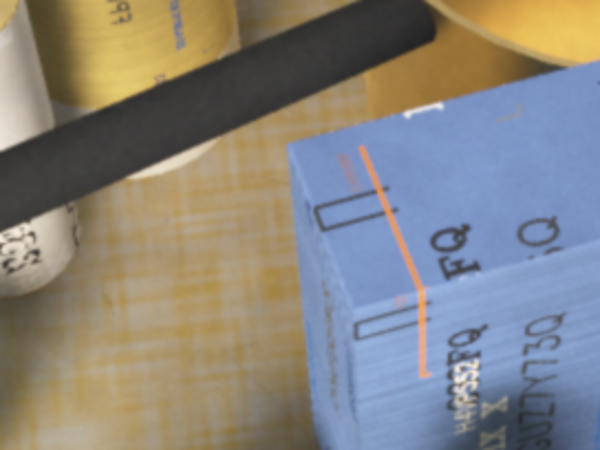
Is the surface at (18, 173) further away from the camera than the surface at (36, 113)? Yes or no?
no

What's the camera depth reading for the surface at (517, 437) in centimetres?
roughly 58.9 centimeters

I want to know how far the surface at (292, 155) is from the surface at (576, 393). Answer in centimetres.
roughly 11.3 centimeters

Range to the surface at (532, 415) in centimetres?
roughly 58.2 centimeters

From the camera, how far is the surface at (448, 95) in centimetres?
roughly 65.5 centimeters

